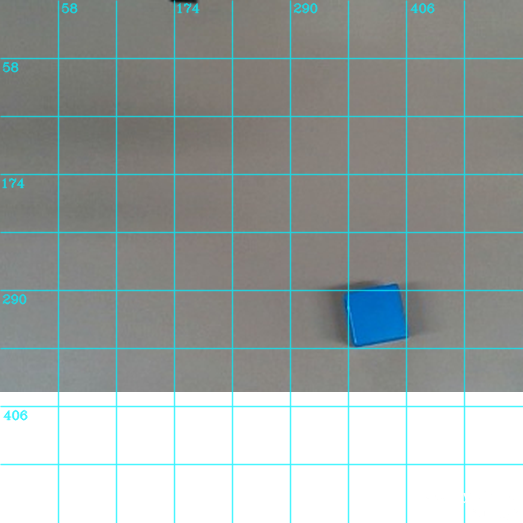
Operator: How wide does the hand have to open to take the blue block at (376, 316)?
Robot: approx. 0.055 metres
